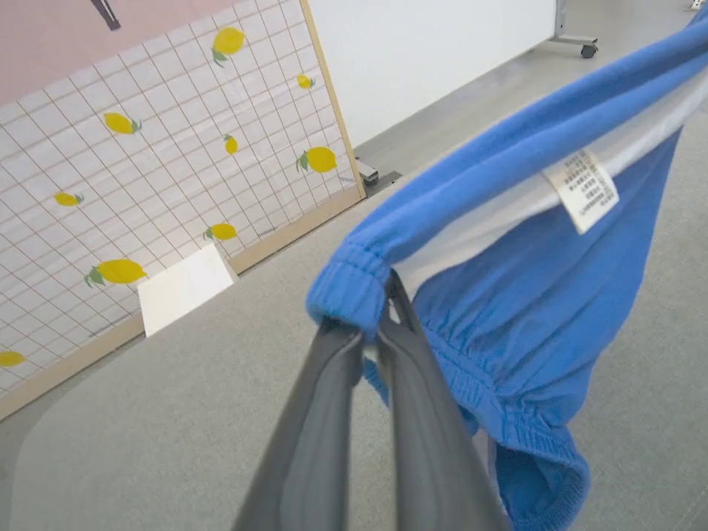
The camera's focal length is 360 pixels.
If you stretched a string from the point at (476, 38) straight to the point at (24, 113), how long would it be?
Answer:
1.377 meters.
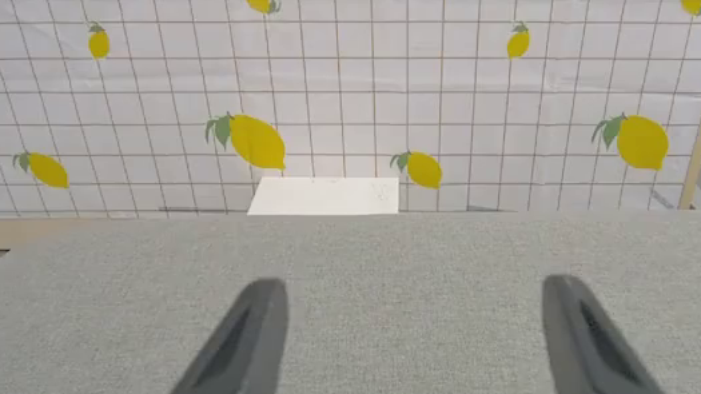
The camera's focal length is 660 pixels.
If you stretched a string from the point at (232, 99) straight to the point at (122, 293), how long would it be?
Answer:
0.585 meters.
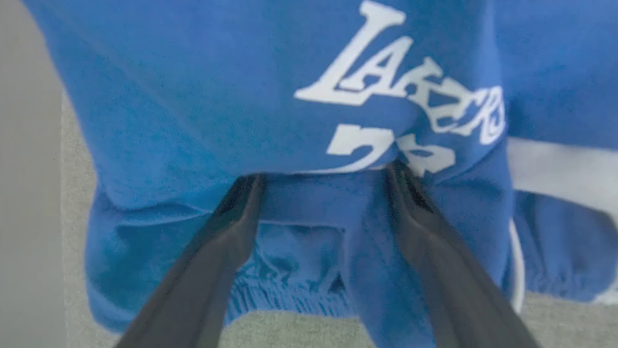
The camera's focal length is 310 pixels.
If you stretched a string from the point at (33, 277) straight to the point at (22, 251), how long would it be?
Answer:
0.057 meters.
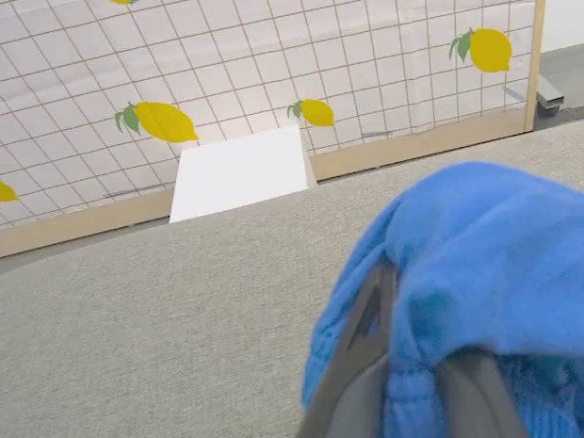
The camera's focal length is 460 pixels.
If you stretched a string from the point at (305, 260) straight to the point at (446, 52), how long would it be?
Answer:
0.631 meters.
